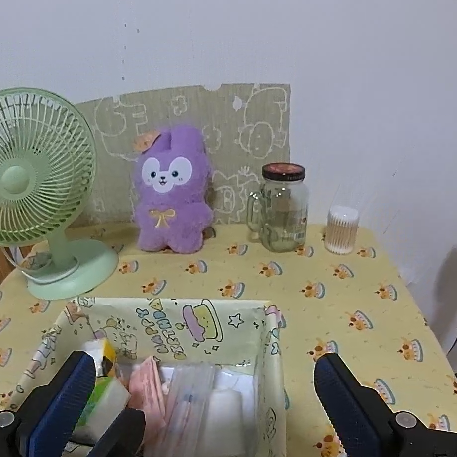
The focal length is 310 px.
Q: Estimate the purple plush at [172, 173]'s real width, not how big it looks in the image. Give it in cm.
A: It's about 12.2 centimeters across.
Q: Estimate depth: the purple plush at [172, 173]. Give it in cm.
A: Close to 49.4 centimeters.
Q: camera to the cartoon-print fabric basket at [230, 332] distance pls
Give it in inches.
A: 10.9 inches.
